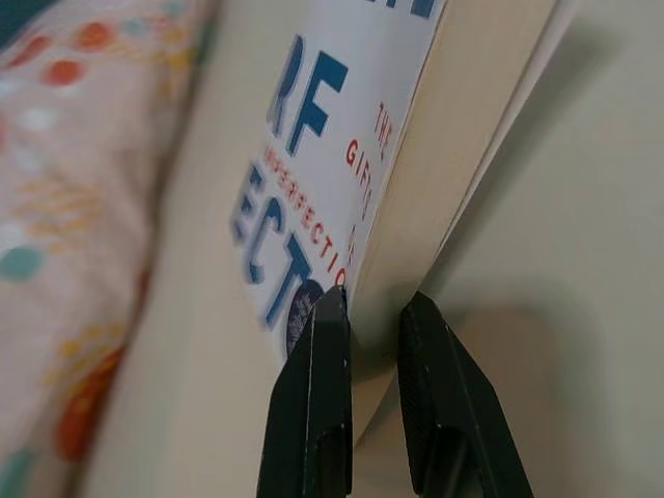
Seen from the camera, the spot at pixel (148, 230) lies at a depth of 32.1 cm.
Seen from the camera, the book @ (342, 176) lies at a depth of 12.5 cm.
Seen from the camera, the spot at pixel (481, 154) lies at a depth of 7.5 cm.
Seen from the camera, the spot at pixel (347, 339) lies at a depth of 7.9 cm.
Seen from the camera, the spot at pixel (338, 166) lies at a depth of 12.9 cm.
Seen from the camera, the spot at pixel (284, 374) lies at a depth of 7.4 cm.
